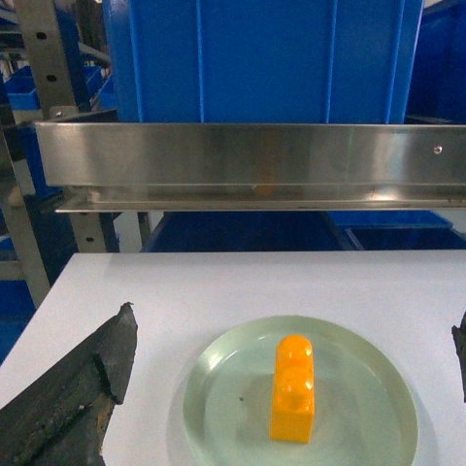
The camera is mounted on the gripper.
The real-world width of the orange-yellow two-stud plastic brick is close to 2.9 centimetres.
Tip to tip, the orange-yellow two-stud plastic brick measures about 7.8 centimetres.
